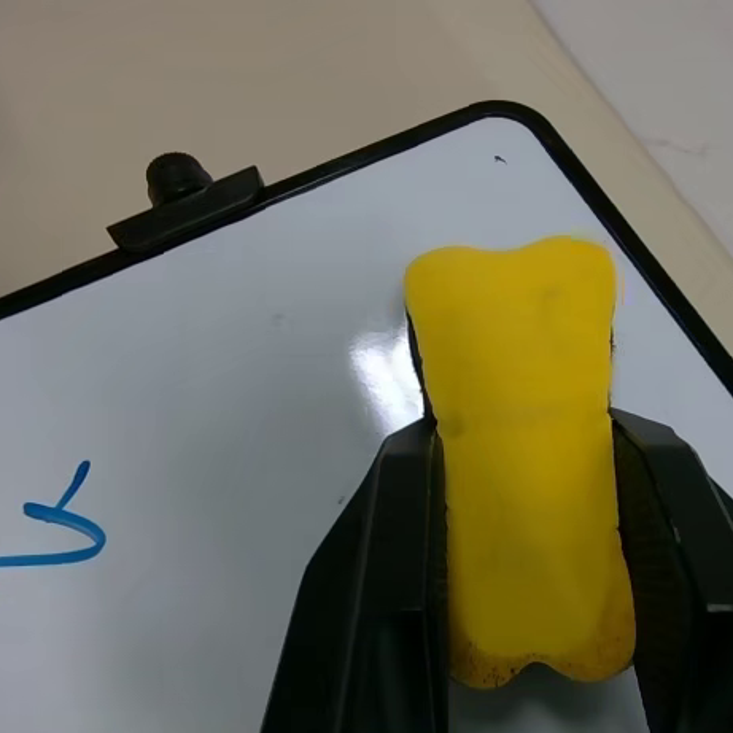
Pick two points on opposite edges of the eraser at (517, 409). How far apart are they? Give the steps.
Real size ≈ 6.3 cm
Opposite edges: (508, 250), (533, 662)
Size in the image = √((533 - 508)² + (662 - 250)²) = 413 px
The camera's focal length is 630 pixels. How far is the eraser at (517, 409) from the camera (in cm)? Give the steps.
Depth = focal length · real size / size in the image = 630 · 6.3 / 413 = 9.6 cm
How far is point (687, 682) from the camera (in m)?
0.07
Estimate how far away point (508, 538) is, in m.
0.09
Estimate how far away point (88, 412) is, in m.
0.12
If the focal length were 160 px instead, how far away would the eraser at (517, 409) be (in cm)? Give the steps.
Depth = focal length · real size / size in the image = 160 · 6.3 / 413 = 2.4 cm
